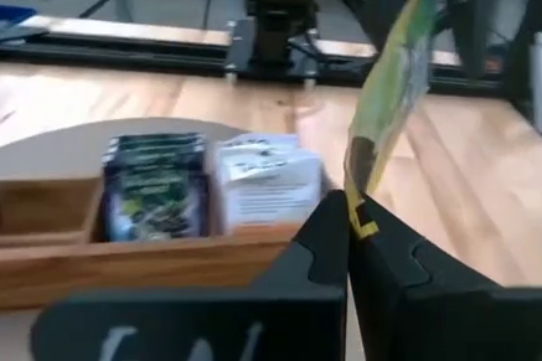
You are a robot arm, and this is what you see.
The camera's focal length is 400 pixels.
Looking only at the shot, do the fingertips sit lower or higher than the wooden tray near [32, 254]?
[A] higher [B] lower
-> [A] higher
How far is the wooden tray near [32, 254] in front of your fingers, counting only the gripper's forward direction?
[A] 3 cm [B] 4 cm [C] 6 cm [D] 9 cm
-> [D] 9 cm
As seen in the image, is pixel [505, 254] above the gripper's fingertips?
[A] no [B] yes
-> [A] no
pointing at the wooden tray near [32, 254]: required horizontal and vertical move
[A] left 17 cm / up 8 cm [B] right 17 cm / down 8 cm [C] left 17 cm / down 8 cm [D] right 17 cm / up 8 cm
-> [C] left 17 cm / down 8 cm
